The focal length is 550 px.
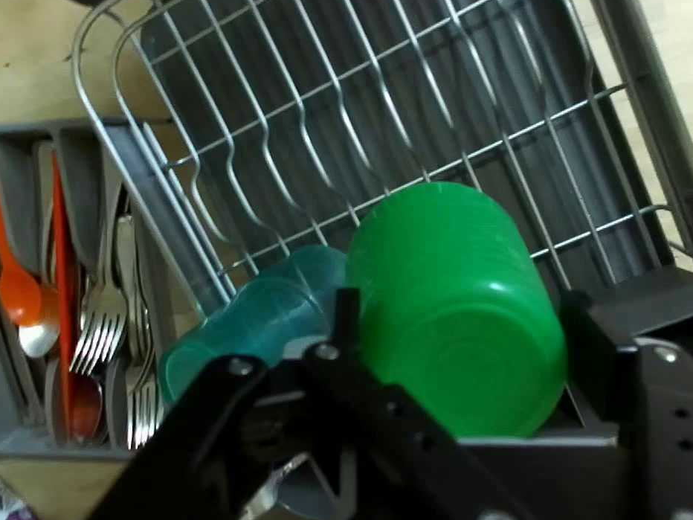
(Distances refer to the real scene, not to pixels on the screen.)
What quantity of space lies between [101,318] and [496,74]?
38.2 centimetres

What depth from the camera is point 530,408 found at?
150 millimetres

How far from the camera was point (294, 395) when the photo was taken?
4.54 inches

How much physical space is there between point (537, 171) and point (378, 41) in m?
0.147

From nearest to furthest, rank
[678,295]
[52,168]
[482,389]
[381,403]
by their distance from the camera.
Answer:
[381,403]
[482,389]
[678,295]
[52,168]

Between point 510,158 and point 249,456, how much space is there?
332mm

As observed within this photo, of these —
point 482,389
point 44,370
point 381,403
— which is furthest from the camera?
point 44,370

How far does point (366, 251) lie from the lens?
0.187 meters

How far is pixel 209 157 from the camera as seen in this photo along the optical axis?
0.421 m

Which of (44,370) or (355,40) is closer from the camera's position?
(355,40)

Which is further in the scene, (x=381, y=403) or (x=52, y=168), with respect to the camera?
(x=52, y=168)

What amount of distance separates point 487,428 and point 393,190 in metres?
0.274

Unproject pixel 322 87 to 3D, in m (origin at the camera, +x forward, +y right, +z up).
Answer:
(0.395, -0.017, 0.125)

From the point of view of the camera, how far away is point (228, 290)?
0.423 metres

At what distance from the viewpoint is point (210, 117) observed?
41.4 cm

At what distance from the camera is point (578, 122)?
0.379m

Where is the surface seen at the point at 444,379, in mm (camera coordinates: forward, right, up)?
(148, 27, -33)

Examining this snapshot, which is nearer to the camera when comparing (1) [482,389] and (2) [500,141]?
(1) [482,389]

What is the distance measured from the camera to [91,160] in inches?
18.54

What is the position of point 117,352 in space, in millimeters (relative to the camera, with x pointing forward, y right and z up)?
(498, -207, -84)

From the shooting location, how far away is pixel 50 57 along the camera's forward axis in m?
0.474

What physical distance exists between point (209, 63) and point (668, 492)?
0.403m

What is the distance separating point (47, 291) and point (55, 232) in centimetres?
5.9
